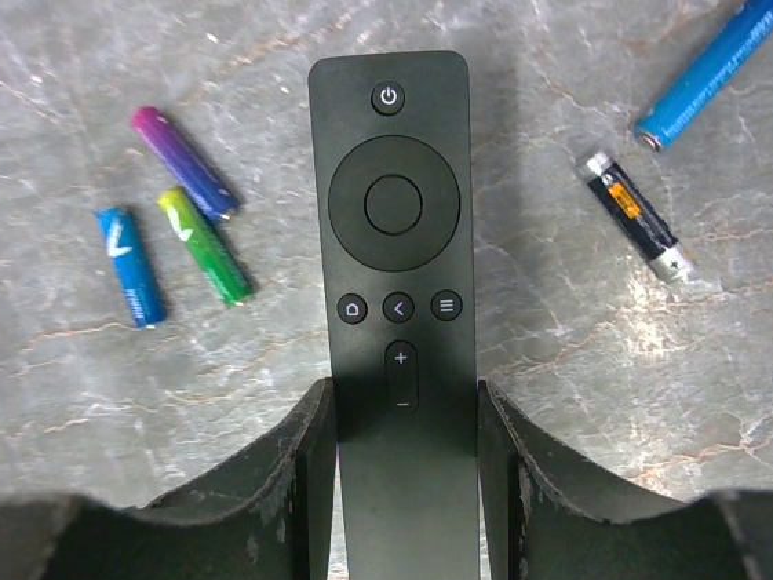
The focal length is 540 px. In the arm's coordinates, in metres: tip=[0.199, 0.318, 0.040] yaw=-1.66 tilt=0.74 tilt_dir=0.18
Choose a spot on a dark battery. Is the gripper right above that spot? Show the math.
Dark battery: at (634, 214)
Spot straight below the gripper: (408, 397)
Offset right in the image ≈ 0.060 m
Offset up in the image ≈ 0.050 m
Image right, in the arm's axes = (cos(yaw), sin(yaw)) = (cos(-1.66), sin(-1.66)) = (-0.089, -0.996)
Image up, in the arm's axes = (-sin(yaw), cos(yaw)) = (0.996, -0.089)
Move = offset right * image right + offset up * image up = 0.060 * (-0.089, -0.996) + 0.050 * (0.996, -0.089) = (0.044, -0.064) m
Goal = tip + move = (0.199, 0.318) + (0.044, -0.064) = (0.243, 0.254) m
Distance to move = sqrt(0.044^2 + (-0.064)^2) = 0.078 m
Lined up (within 0.02 m)? 0.078 >= 0.02, so no
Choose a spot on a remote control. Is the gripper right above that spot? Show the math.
Remote control: at (389, 113)
Spot straight below the gripper: (408, 397)
Offset right in the image ≈ 0.000 m
Offset up in the image ≈ 0.072 m
Image right, in the arm's axes = (cos(yaw), sin(yaw)) = (cos(-1.66), sin(-1.66)) = (-0.089, -0.996)
Image up, in the arm's axes = (-sin(yaw), cos(yaw)) = (0.996, -0.089)
Move = offset right * image right + offset up * image up = 0.000 * (-0.089, -0.996) + 0.072 * (0.996, -0.089) = (0.072, -0.006) m
Goal = tip + move = (0.199, 0.318) + (0.072, -0.006) = (0.271, 0.312) m
Distance to move = sqrt(0.072^2 + (-0.006)^2) = 0.072 m
Lined up (within 0.02 m)? 0.072 >= 0.02, so no
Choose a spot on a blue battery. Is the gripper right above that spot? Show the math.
Blue battery: at (757, 19)
Spot straight below the gripper: (408, 397)
Offset right in the image ≈ 0.086 m
Offset up in the image ≈ 0.097 m
Image right, in the arm's axes = (cos(yaw), sin(yaw)) = (cos(-1.66), sin(-1.66)) = (-0.089, -0.996)
Image up, in the arm's axes = (-sin(yaw), cos(yaw)) = (0.996, -0.089)
Move = offset right * image right + offset up * image up = 0.086 * (-0.089, -0.996) + 0.097 * (0.996, -0.089) = (0.089, -0.094) m
Goal = tip + move = (0.199, 0.318) + (0.089, -0.094) = (0.288, 0.224) m
Distance to move = sqrt(0.089^2 + (-0.094)^2) = 0.129 m
Lined up (within 0.02 m)? 0.129 >= 0.02, so no
